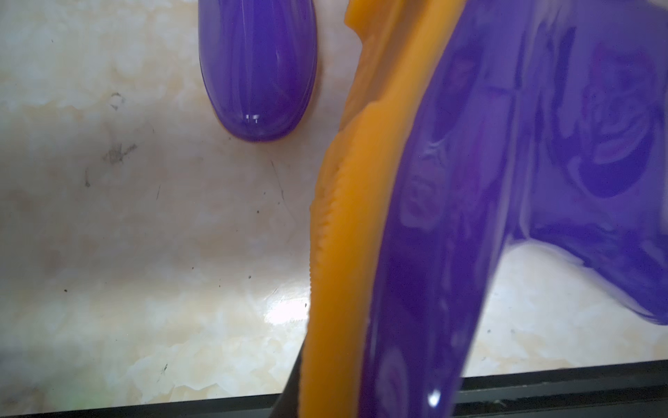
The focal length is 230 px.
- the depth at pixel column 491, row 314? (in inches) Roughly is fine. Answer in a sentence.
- That's 7 inches.
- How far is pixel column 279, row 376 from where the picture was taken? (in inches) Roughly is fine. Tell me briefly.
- Approximately 7 inches.
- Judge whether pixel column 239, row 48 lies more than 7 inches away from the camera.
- no
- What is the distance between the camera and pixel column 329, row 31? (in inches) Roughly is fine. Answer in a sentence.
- It's roughly 7 inches from the lens.
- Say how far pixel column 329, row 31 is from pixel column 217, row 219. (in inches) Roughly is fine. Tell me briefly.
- Around 7 inches.
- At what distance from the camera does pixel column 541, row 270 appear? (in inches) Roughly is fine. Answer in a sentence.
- That's 7 inches.
